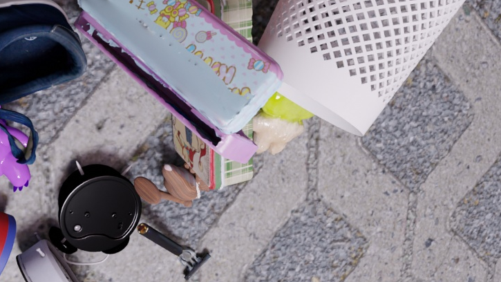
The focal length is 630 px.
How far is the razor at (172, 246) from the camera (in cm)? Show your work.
Opposite edges: (140, 223), (191, 276)
Actual size parallel to the image plane: about 8.5 cm
Apparent size = sqrt((191 - 140)^2 + (276 - 223)^2) = 74 px
Depth = focal length * actual size / apparent size = 630 * 8.5 / 74 = 72.4 cm
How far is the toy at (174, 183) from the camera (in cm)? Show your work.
Opposite edges: (133, 182), (208, 187)
Actual size parallel to the image plane: about 8.4 cm
Apparent size = sqrt((208 - 133)^2 + (187 - 182)^2) = 75 px
Depth = focal length * actual size / apparent size = 630 * 8.4 / 75 = 70.6 cm
